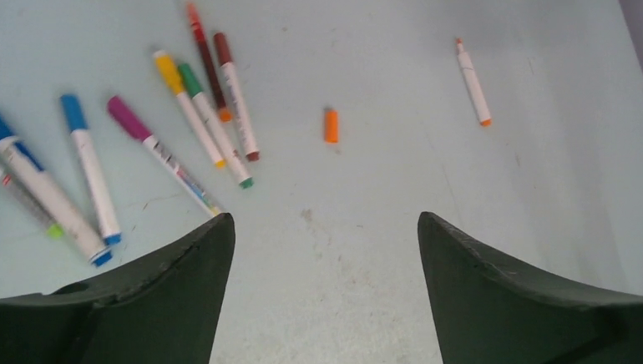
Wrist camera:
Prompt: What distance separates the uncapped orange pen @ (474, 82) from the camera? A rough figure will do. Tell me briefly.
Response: Estimated at 42cm.

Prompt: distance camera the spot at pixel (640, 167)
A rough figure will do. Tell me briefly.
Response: 51cm, roughly.

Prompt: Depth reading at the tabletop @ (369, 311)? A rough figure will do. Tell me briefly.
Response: Somewhere near 35cm.

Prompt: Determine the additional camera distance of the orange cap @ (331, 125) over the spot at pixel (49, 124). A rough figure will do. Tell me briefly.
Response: Around 7cm, I think.

